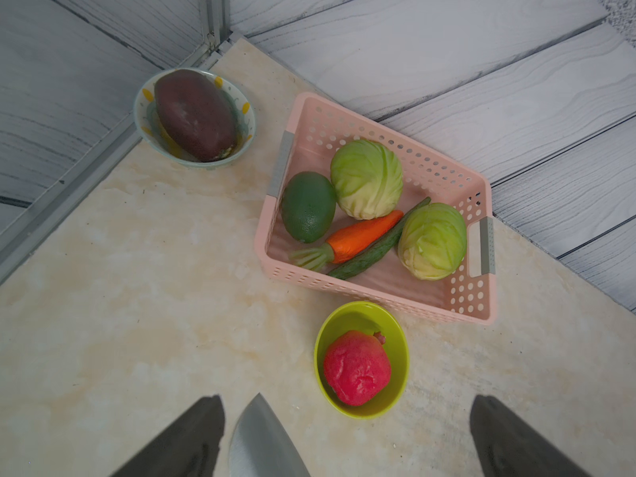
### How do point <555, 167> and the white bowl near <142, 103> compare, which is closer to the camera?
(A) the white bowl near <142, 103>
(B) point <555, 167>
(A) the white bowl near <142, 103>

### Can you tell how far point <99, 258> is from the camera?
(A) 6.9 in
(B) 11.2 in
(B) 11.2 in

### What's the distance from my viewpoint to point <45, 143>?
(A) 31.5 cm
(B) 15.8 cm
(A) 31.5 cm

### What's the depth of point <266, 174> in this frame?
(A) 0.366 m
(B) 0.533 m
(A) 0.366 m

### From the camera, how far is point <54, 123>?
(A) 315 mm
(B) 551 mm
(A) 315 mm

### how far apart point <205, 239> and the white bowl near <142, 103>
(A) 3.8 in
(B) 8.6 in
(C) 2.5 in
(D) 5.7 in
(D) 5.7 in

